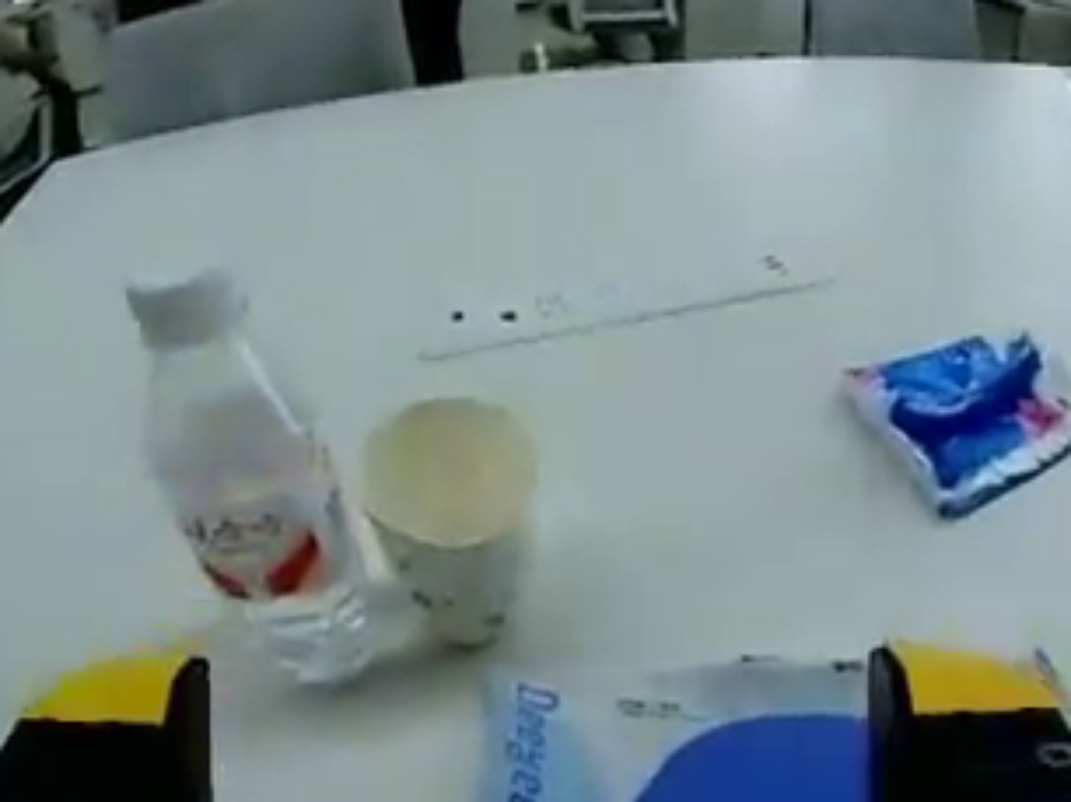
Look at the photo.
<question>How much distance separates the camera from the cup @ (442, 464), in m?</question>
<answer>It's 0.258 m away.</answer>
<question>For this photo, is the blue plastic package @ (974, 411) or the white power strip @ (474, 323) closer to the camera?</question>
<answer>I'd say the blue plastic package.</answer>
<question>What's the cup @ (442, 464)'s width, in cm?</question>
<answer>I'd estimate 5.1 cm.</answer>
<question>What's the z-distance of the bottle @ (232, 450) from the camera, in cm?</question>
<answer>Close to 19.2 cm.</answer>
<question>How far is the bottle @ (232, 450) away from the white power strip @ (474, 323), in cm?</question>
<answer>roughly 28.0 cm</answer>
